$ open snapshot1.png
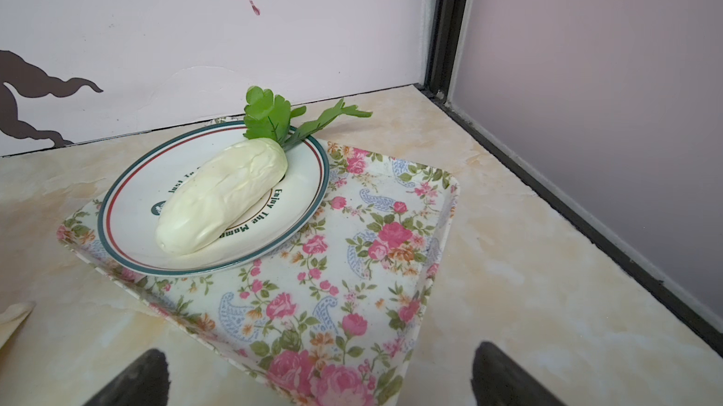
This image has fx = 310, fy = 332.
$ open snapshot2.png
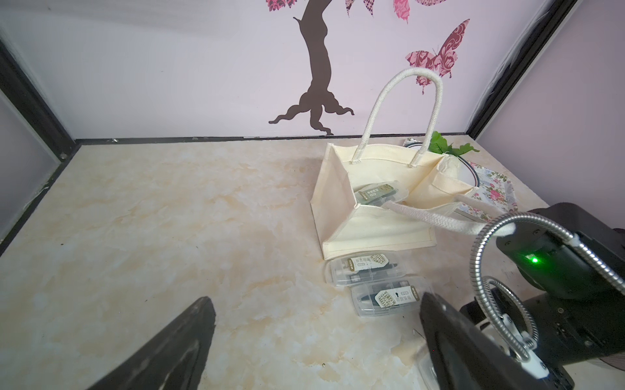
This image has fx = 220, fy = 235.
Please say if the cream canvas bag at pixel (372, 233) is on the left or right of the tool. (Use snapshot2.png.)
right
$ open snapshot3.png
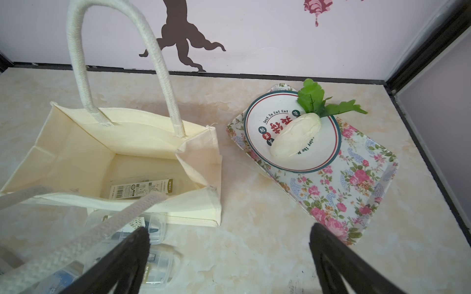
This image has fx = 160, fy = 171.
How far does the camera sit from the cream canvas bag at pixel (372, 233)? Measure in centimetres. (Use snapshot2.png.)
36.5
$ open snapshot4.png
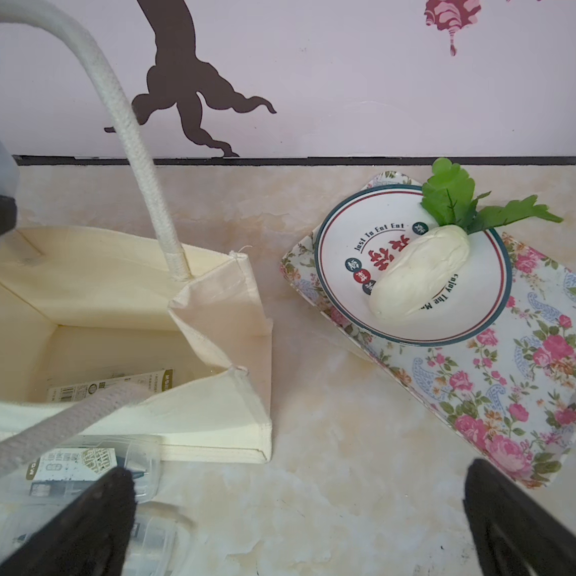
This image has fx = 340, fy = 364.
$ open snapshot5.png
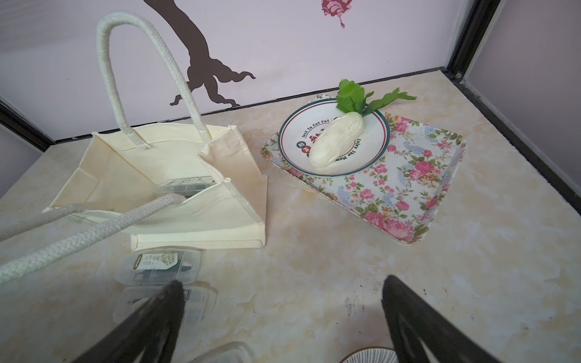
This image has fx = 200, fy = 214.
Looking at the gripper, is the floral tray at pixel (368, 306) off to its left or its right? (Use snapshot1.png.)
right
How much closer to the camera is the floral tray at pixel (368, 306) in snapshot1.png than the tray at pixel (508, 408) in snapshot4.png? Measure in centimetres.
8.8
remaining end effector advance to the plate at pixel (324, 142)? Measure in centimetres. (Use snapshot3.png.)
24.5
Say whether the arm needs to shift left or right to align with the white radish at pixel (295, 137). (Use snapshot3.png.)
right
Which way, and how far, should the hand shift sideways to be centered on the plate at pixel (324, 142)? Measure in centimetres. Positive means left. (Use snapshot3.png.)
-19.5
